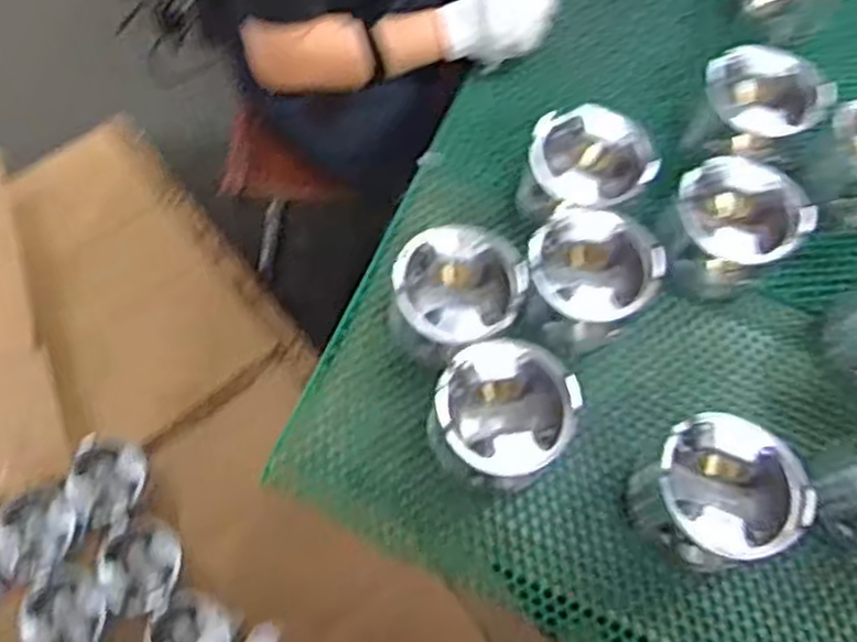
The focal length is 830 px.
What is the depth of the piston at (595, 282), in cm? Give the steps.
Opposite edges: (583, 207), (583, 354)
Real span ≈ 14.0 cm
Span in pixels = 354 − 207 = 147 px
Depth = focal length × real span ÷ span in pixels = 830 × 14.0 ÷ 147 = 79.0 cm
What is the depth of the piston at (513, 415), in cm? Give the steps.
Opposite edges: (427, 420), (579, 420)
Real span ≈ 13.3 cm
Span in pixels = 579 − 427 = 152 px
Depth = focal length × real span ÷ span in pixels = 830 × 13.3 ÷ 152 = 72.6 cm
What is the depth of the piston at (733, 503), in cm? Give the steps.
Opposite edges: (667, 434), (797, 543)
Real span ≈ 14.3 cm
Span in pixels = √((797 − 667)² + (543 − 434)²) = 170 px
Depth = focal length × real span ÷ span in pixels = 830 × 14.3 ÷ 170 = 69.8 cm
